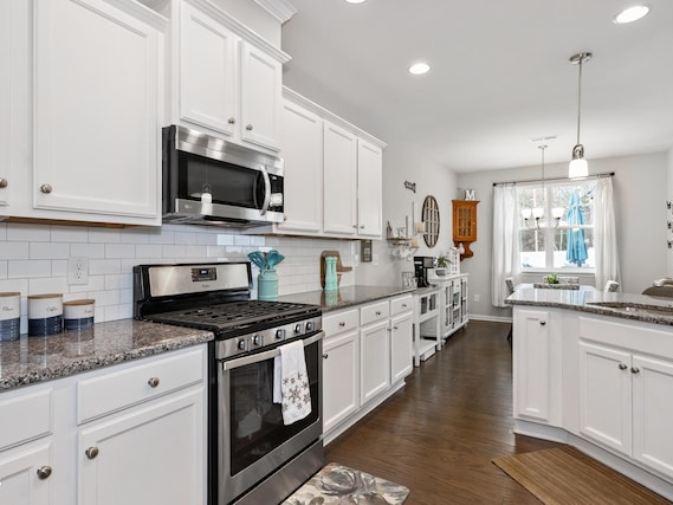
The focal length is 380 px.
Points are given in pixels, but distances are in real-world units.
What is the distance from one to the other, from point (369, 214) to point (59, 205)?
2.53m

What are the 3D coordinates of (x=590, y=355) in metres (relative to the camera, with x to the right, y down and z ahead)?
(1.56, 0.63, 2.31)

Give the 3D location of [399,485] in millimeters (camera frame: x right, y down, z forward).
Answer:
(345, 1280, 2082)

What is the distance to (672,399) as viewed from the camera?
190 cm

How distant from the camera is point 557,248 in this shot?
256 inches

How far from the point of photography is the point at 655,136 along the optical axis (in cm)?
491

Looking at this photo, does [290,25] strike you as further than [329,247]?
No

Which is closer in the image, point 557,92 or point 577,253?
point 557,92

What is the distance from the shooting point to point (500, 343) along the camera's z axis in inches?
206

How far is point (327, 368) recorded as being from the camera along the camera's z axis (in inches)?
93.8

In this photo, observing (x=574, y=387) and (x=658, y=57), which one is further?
(x=658, y=57)

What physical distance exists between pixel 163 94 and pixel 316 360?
5.18 feet

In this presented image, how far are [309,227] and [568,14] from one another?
216 centimetres

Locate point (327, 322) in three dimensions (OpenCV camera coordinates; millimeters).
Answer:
(-58, 433, 2352)

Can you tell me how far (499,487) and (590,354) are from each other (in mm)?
972

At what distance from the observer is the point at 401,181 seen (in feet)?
16.3

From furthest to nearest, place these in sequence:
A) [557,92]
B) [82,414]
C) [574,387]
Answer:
[557,92], [574,387], [82,414]

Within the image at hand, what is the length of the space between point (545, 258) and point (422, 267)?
3.07 meters

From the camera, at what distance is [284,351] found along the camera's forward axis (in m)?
1.89

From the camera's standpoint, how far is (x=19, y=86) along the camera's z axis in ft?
4.34

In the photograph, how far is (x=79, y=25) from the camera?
148 cm

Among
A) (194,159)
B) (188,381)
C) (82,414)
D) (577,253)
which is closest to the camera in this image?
(82,414)

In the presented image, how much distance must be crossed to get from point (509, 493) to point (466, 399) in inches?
51.6
